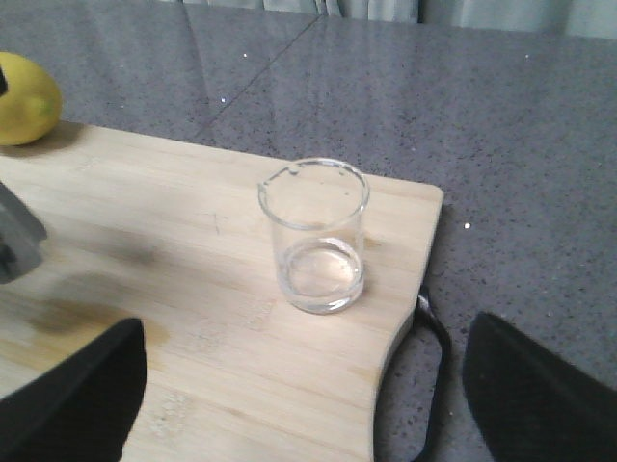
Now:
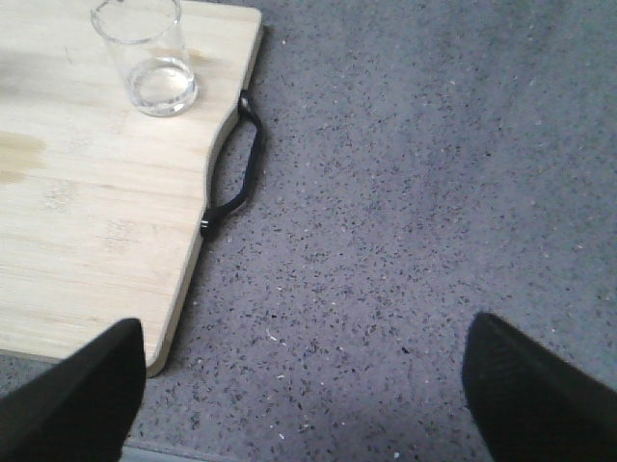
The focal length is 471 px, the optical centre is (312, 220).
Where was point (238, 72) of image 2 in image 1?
[416, 263]
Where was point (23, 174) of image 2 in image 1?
hidden
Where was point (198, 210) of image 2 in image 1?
out of view
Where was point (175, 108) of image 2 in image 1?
[336, 304]
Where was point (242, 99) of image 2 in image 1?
[422, 300]
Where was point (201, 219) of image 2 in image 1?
out of view
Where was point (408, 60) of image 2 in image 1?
out of view
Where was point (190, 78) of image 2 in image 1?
[358, 268]
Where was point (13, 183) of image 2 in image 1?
hidden
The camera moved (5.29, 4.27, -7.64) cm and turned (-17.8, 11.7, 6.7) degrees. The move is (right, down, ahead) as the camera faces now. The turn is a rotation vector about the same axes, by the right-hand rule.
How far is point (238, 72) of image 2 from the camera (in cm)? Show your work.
Same point in image 1: (416, 263)
Lens distortion: small
Without the rotation = (416, 263) rotated by (17.8, -11.7, -6.7) degrees = (314, 109)
Parallax in x = 314 - 238 = 76 px
Pixels from centre = 314 - 312 = 2 px
Depth = (focal length * move right - pixels from centre * move ahead) / parallax = (471 * 5.29 - 2 * (-7.64)) / 76 = (2491.59 - (-15.28)) / 76 = 2506.87 / 76 = 33.0 cm
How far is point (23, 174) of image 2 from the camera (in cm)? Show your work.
Same point in image 1: hidden, so can't triangulate
Estimated depth: about 28.0 cm
